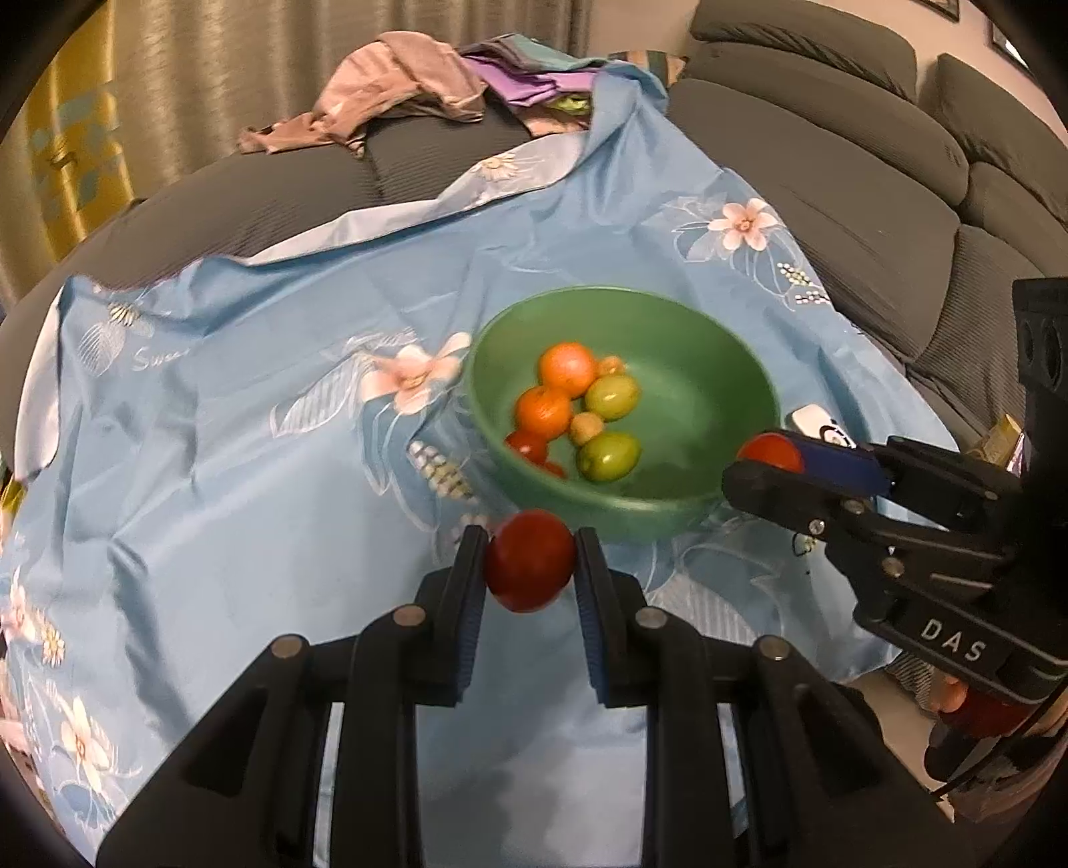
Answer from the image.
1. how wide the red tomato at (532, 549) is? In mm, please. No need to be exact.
28
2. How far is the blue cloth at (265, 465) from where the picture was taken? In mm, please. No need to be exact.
269
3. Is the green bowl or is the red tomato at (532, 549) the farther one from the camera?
green bowl
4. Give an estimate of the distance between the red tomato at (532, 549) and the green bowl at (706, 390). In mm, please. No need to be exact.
264
